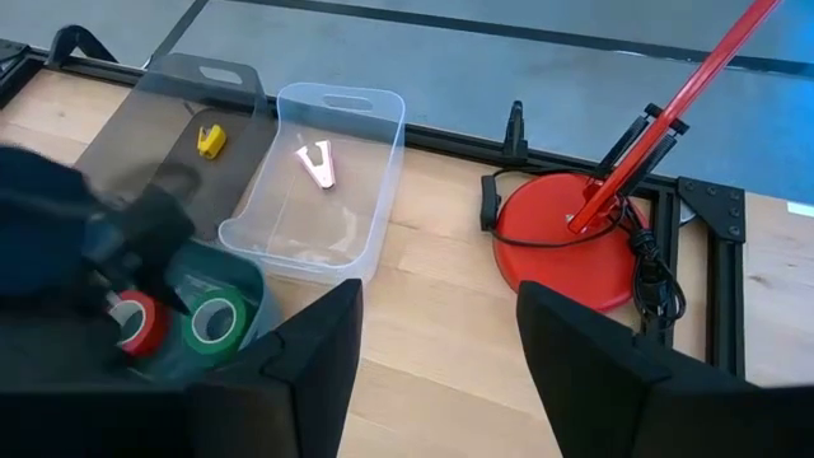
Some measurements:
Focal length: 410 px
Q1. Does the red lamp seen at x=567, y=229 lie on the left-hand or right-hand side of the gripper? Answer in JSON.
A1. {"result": "right"}

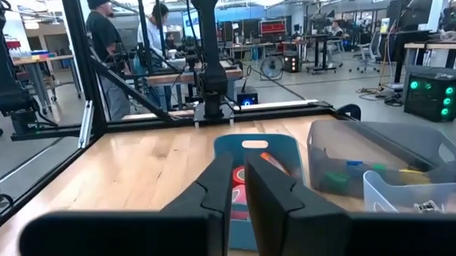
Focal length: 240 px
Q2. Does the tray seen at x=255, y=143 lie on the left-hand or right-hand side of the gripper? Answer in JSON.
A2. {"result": "right"}

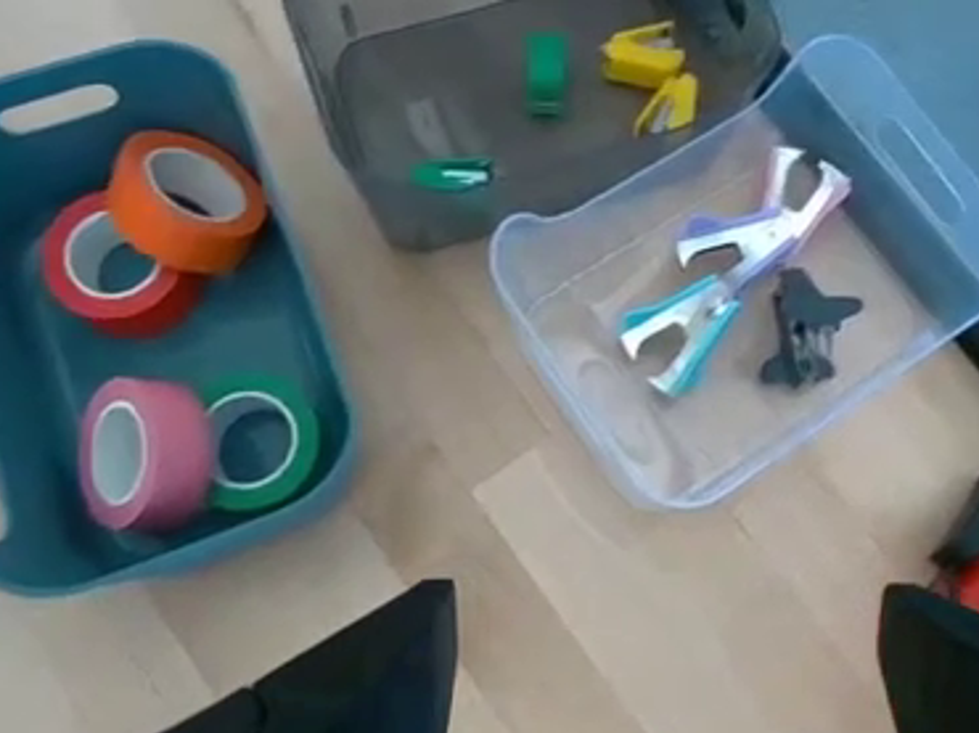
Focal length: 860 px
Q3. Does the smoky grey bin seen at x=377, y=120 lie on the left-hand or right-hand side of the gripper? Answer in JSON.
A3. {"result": "left"}

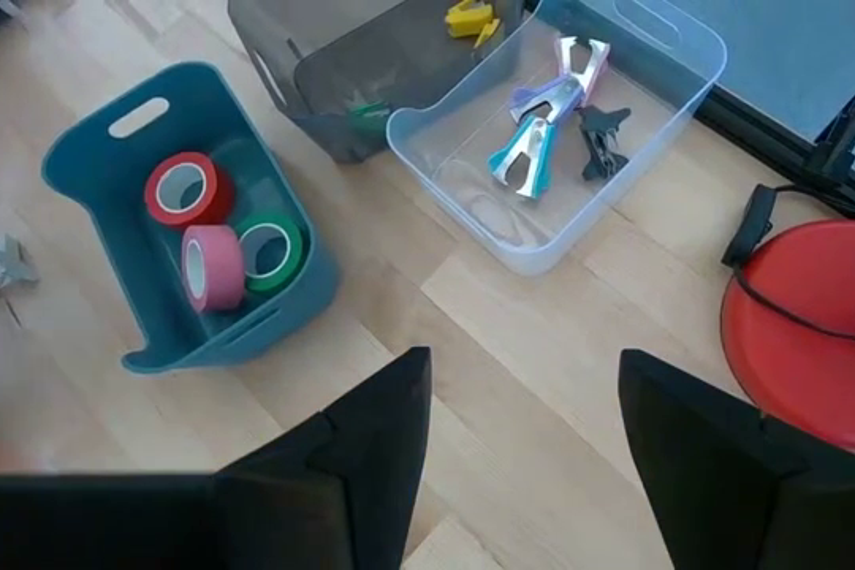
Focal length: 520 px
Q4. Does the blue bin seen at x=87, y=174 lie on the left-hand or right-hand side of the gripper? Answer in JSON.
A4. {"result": "left"}

